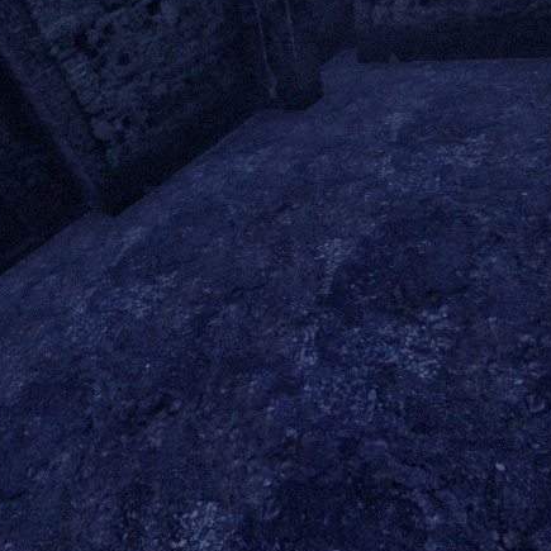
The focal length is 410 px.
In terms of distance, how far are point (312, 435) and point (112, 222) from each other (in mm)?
5304

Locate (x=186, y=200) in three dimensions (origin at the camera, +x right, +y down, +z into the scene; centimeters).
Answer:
(-152, -123, 685)

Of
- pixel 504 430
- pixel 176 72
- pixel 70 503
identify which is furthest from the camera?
pixel 176 72

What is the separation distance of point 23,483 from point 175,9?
7.16 meters

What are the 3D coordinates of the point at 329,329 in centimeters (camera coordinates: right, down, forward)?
(54, 57, 414)

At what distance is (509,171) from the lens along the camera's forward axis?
17.6 ft

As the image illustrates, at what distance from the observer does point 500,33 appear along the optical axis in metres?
7.57

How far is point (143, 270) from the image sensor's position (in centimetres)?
567

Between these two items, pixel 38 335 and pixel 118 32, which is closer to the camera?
pixel 38 335

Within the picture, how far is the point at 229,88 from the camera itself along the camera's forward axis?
8.16 metres

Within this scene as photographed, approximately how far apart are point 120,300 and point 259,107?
555cm

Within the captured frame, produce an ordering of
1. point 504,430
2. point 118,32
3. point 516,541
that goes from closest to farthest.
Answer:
point 516,541
point 504,430
point 118,32

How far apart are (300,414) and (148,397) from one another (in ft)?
5.26

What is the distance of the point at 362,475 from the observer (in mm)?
3030

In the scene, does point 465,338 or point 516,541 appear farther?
point 465,338

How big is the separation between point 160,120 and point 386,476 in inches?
260

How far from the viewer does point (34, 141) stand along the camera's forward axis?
646 centimetres

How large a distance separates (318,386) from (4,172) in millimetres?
5943

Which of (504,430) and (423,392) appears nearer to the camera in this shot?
(504,430)

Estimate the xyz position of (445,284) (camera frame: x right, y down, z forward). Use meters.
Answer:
(1.69, 0.11, 4.25)

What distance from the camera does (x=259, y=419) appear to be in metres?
3.55

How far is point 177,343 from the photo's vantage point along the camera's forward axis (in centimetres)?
446

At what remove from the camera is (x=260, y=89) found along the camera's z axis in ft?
28.5
